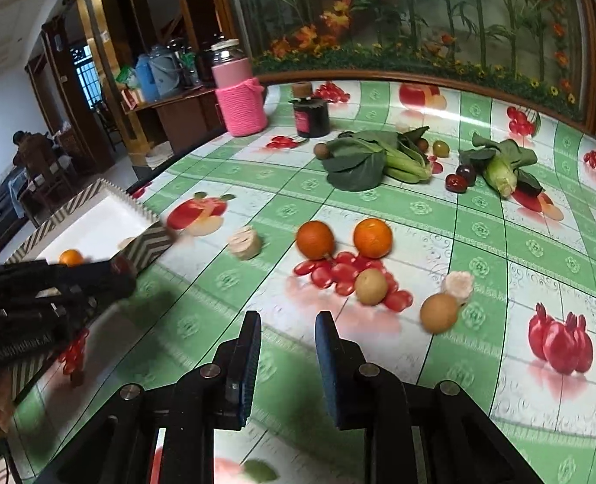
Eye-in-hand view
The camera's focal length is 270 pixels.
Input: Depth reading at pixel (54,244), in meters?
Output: Looking through the camera, pixel (54,244) is about 0.284 m away.
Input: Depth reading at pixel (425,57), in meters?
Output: Looking through the camera, pixel (425,57) is about 0.856 m away.
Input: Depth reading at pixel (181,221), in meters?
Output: Looking through the camera, pixel (181,221) is about 0.294 m away.
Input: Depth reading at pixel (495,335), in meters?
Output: Looking through the camera, pixel (495,335) is about 0.145 m away.
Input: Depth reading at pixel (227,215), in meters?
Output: Looking through the camera, pixel (227,215) is about 0.286 m away.
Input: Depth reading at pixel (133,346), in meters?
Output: Looking through the camera, pixel (133,346) is about 0.176 m away.
